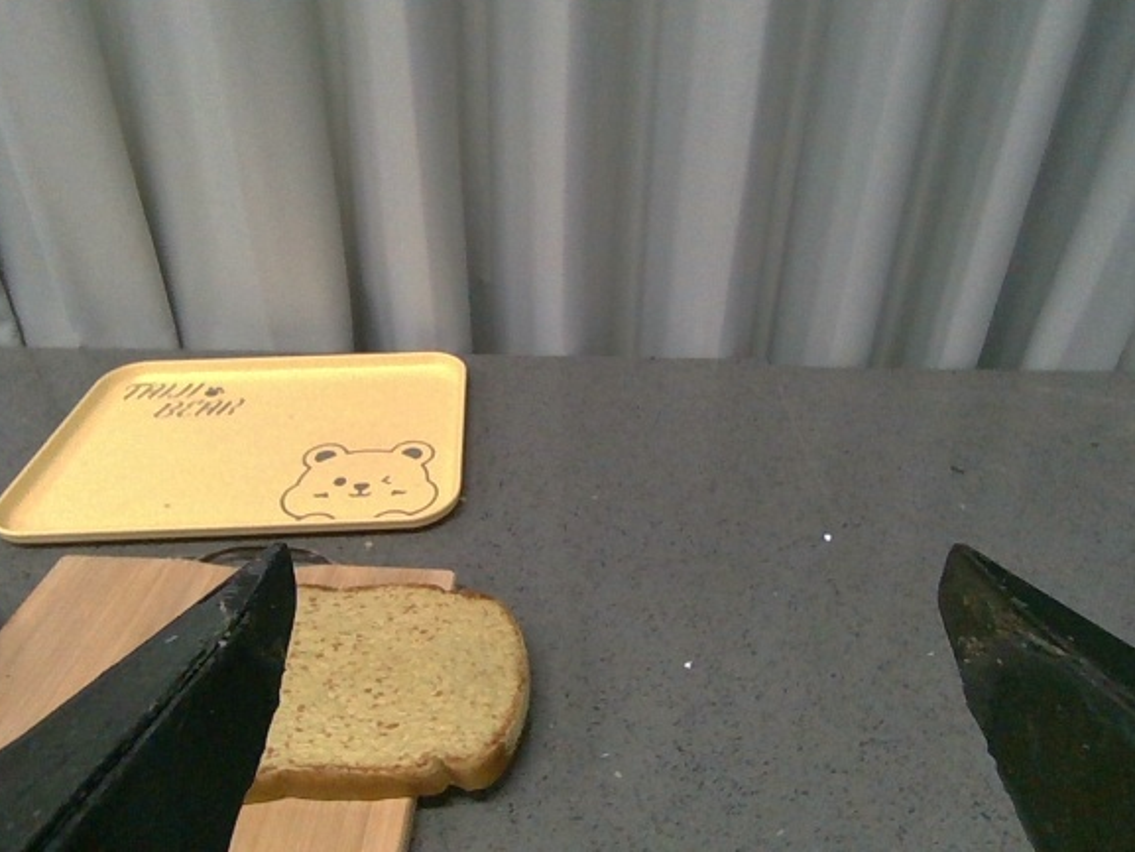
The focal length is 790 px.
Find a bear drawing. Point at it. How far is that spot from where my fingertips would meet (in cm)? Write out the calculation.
Where the fingertips would meet: at (599, 565), depth ~ 10.0 cm
Bear drawing: at (368, 483), depth ~ 55.5 cm
Ahead = object depth - fingertip depth = 55.5 - 10.0 = 45.5 cm
Right of the fingertips ~ -12.8 cm
Down from the fingertips ~ 4.4 cm
Straight-line distance = sqrt(ahead**2 + right**2 + down**2) = sqrt(45.5**2 + (-12.8)**2 + 4.4**2) = 47.5 cm
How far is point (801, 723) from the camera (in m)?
0.385
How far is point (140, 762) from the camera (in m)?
0.067
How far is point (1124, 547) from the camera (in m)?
0.497
